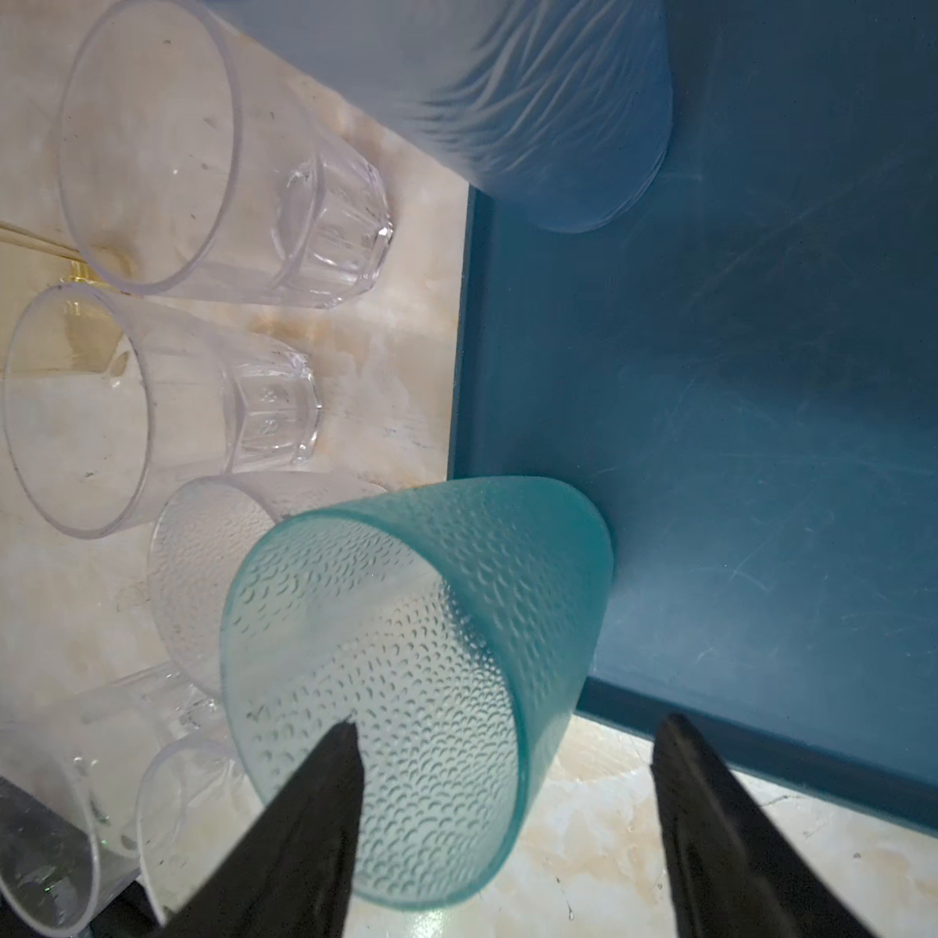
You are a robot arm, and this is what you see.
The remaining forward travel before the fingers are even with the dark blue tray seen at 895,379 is 95 mm.
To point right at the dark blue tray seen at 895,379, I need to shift 120 mm right and 34 mm up.
